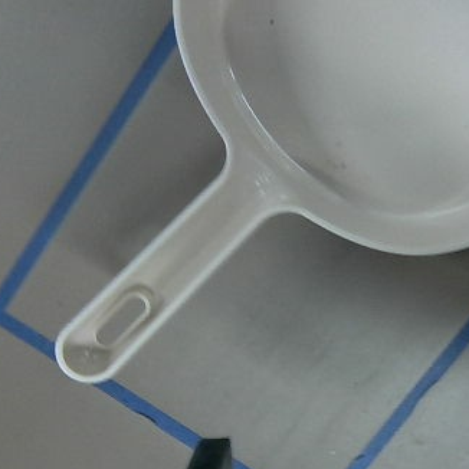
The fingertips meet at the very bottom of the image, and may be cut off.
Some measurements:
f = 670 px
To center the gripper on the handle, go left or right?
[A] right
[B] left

B

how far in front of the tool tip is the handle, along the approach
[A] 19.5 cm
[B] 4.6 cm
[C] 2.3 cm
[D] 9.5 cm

A

